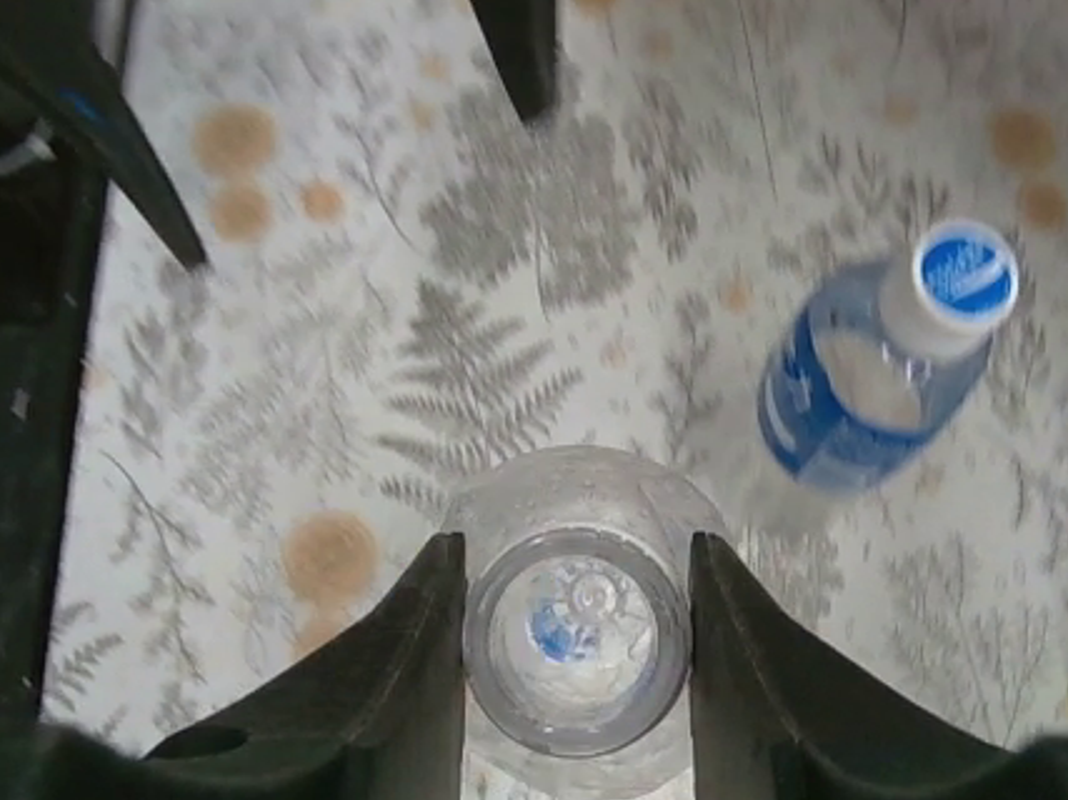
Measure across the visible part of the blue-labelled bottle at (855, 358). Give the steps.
Actual size ≈ 5.5 cm
Opposite edges: (795, 318), (947, 419)
Size in pixels = √((947 - 795)² + (419 - 318)²) = 182 px
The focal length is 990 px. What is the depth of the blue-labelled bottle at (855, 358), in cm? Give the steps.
Distance from the camera = focal length · actual size / size in pixels = 990 · 5.5 / 182 = 29.9 cm
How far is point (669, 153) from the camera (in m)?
0.498
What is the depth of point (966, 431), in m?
0.468
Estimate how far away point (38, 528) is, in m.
0.425
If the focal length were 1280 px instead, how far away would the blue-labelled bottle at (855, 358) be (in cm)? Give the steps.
Distance from the camera = focal length · actual size / size in pixels = 1280 · 5.5 / 182 = 38.7 cm
